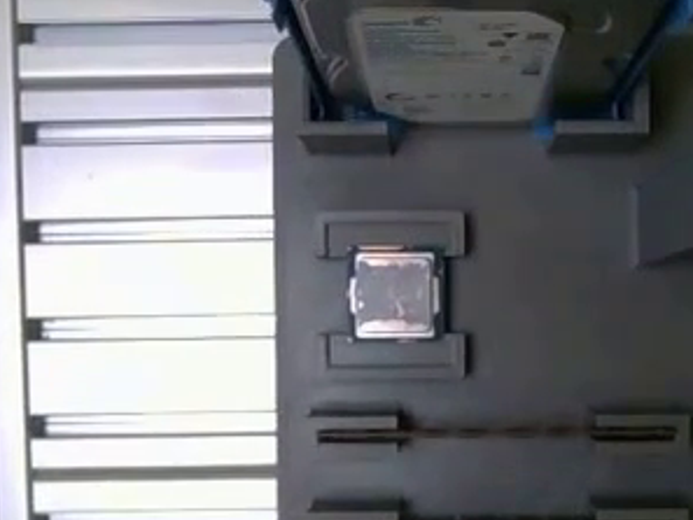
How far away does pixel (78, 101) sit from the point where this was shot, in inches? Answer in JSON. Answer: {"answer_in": 15.4}
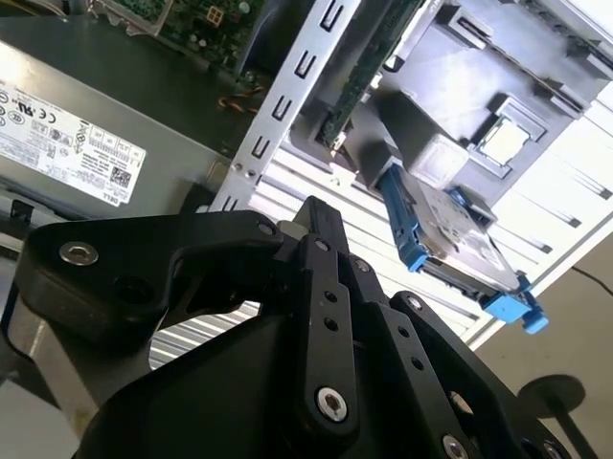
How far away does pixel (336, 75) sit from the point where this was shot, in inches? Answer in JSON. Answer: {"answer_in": 12.8}
